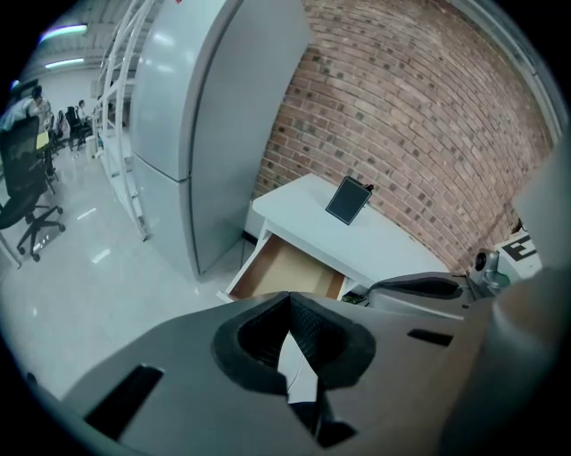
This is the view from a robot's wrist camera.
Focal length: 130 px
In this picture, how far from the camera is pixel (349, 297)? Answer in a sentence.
In camera coordinates, pixel (349, 297) has a depth of 94.7 centimeters.
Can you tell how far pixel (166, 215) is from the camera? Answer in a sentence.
The range from the camera to pixel (166, 215) is 46.3 centimeters.
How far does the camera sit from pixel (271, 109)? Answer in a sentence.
Pixel (271, 109) is at a depth of 54.3 centimeters.
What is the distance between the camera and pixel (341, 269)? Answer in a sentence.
The estimated depth of pixel (341, 269) from the camera is 34.8 centimeters.
